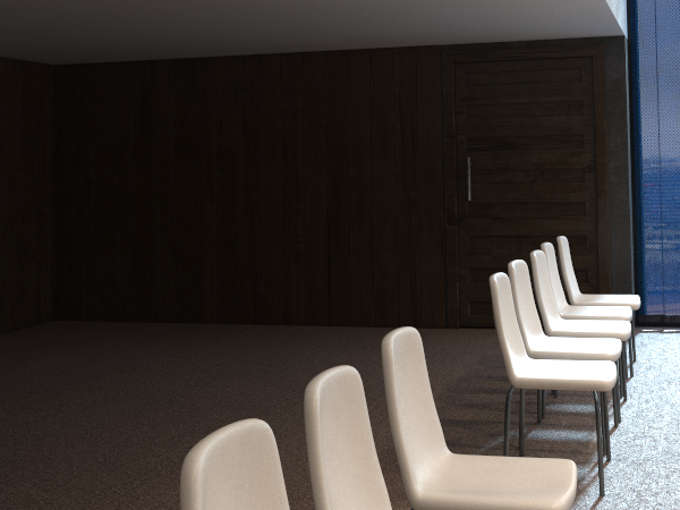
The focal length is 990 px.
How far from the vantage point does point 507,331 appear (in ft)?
15.3

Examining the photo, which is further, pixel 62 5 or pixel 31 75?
pixel 31 75

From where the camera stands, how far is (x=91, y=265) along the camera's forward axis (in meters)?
9.81

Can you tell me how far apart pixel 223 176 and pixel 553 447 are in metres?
5.05

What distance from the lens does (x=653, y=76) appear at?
8.10m

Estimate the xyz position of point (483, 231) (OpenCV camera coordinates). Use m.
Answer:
(1.23, -0.20, 8.50)

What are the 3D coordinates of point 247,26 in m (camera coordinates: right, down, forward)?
(-0.69, -1.68, 7.28)

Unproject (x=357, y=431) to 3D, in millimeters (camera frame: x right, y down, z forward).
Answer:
(49, 448, 2640)

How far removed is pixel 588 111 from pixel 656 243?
49.3 inches

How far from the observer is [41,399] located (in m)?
6.56

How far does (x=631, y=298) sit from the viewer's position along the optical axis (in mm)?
6773

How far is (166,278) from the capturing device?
31.3ft

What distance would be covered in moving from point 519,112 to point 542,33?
81 cm

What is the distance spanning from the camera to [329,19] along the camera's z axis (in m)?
6.97

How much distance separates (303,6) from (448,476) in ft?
13.2

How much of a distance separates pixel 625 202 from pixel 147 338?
4.17 m

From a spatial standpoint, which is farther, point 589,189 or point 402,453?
point 589,189

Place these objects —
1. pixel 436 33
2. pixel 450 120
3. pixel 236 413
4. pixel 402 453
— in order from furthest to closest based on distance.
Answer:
pixel 450 120 → pixel 436 33 → pixel 236 413 → pixel 402 453

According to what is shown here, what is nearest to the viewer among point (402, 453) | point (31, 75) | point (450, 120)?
point (402, 453)

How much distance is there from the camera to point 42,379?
719cm

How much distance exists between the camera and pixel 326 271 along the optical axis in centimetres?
899

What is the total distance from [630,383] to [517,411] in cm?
102

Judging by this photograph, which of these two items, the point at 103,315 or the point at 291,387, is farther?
the point at 103,315
